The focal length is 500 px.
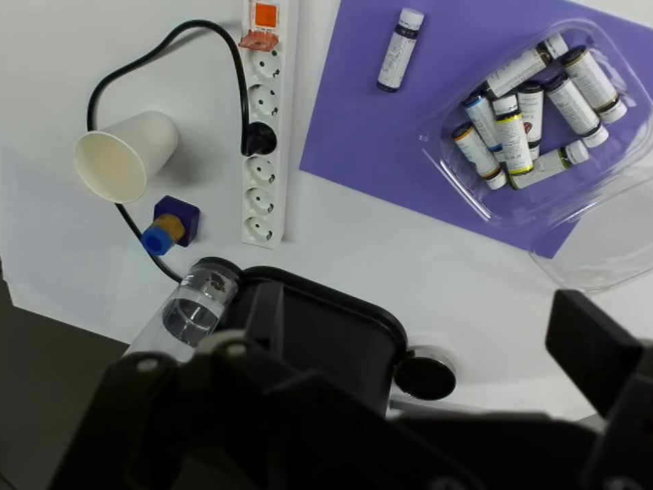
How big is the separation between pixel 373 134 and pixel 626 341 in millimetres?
479

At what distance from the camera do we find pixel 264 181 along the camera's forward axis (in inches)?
24.32

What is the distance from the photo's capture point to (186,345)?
2.180ft

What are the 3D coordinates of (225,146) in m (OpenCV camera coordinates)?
(-0.129, -0.126, 0.637)

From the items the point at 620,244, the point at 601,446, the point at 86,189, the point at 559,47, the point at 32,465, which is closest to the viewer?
the point at 601,446

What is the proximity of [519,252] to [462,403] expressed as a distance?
0.300 metres

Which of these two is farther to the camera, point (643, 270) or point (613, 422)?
point (643, 270)

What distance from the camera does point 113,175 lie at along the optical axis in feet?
1.938

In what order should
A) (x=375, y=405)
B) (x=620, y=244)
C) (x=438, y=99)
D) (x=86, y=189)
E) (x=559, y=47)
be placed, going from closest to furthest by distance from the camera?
1. (x=559, y=47)
2. (x=438, y=99)
3. (x=620, y=244)
4. (x=375, y=405)
5. (x=86, y=189)

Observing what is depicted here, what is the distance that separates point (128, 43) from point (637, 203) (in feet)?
1.990

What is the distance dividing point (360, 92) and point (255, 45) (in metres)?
0.124

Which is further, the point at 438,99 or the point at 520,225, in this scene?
the point at 520,225

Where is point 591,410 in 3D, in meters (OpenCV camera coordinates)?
(0.393, 0.245, 0.741)

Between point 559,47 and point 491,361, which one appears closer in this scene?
point 559,47

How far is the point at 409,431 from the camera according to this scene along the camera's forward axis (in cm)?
8.1

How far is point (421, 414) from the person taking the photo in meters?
0.826

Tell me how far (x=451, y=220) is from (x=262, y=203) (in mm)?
239

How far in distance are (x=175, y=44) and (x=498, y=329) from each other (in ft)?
1.819

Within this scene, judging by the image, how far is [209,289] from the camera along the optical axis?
71.5 cm

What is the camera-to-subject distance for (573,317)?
14.5cm

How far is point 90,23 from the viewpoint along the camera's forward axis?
0.585m

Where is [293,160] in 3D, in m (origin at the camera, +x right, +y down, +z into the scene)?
(-0.041, -0.105, 0.623)

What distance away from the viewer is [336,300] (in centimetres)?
72.5
